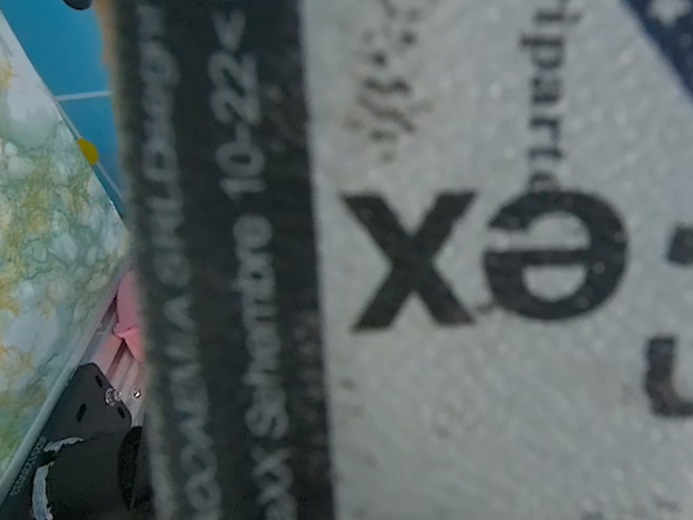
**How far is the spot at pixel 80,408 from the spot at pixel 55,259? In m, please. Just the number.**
0.125

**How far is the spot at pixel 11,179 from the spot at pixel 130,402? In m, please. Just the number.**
0.210

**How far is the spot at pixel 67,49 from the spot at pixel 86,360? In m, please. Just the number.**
0.272

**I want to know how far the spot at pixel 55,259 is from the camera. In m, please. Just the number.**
0.593

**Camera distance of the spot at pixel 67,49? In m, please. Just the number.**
0.644

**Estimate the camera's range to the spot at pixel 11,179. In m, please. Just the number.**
0.566

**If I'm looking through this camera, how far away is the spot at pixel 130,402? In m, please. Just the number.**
0.635

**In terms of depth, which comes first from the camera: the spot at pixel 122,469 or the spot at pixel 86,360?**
spot at pixel 122,469

